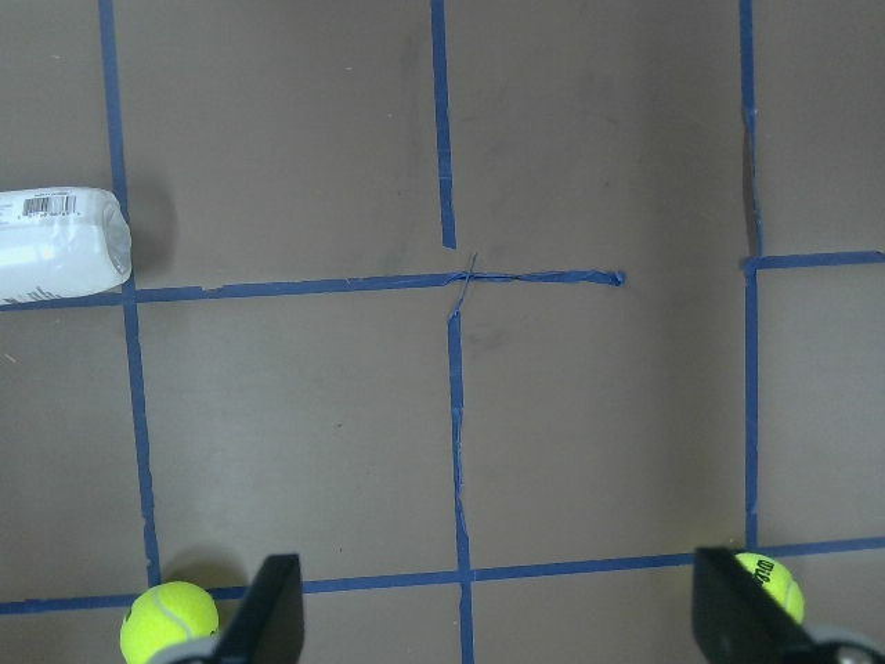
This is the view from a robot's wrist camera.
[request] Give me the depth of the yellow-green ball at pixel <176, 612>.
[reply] Roughly 45.6 centimeters
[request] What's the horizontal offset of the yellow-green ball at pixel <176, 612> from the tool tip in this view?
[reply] Left by 20.6 centimeters
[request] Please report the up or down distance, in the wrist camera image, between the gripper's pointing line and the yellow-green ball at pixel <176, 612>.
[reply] Down by 17.0 centimeters
